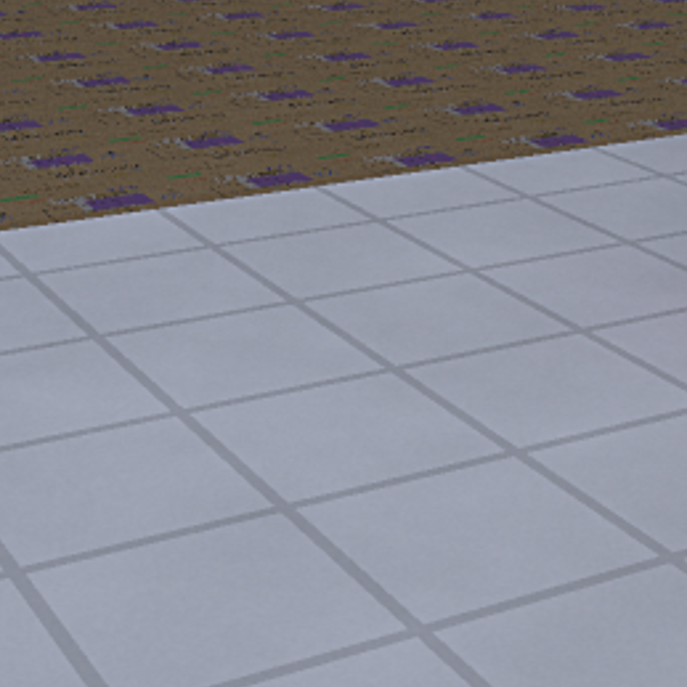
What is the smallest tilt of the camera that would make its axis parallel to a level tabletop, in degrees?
21

